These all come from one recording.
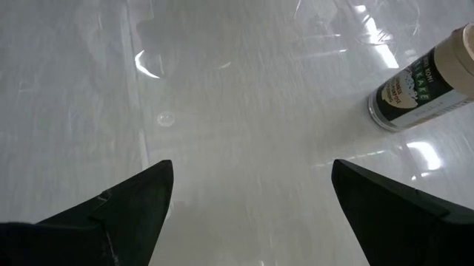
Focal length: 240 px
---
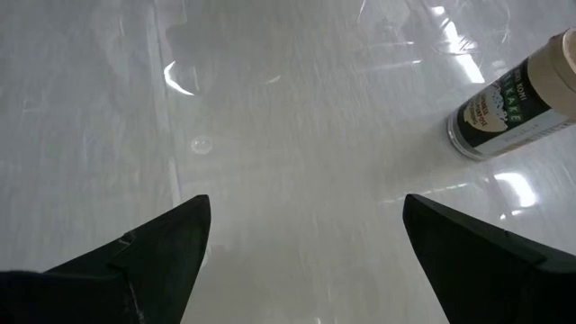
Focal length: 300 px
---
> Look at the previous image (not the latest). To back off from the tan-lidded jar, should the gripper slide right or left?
Left
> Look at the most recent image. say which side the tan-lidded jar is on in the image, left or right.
Right
